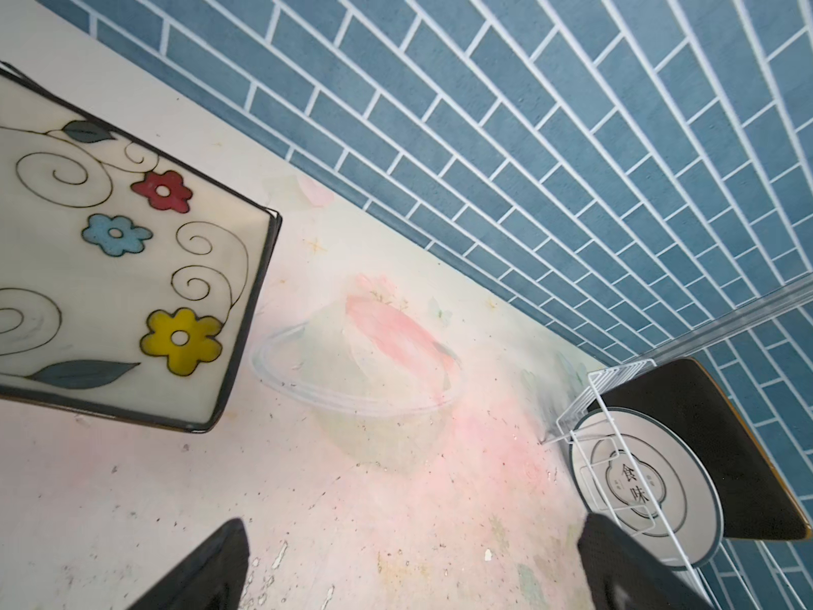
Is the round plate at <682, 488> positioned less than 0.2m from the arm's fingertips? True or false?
False.

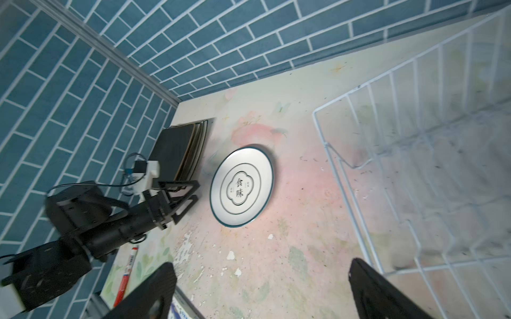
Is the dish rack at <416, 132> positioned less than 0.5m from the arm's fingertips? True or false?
True.

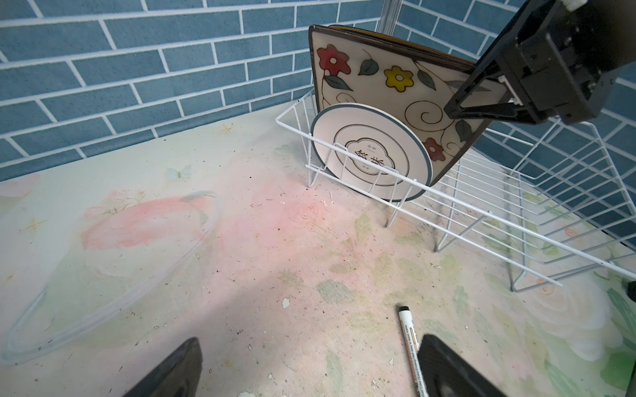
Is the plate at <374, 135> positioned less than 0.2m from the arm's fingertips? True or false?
False.

